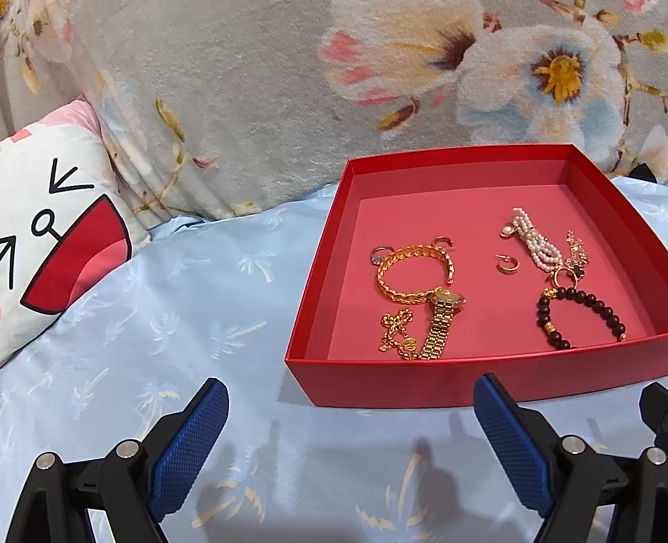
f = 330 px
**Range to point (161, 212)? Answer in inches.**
Somewhere near 19.1 inches.

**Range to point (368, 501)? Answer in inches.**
Somewhere near 5.0 inches.

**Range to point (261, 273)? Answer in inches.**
Somewhere near 11.8 inches.

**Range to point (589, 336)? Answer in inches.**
Somewhere near 6.4 inches.

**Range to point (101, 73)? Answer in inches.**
Somewhere near 13.2 inches.

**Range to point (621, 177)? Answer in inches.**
Somewhere near 11.7 inches.

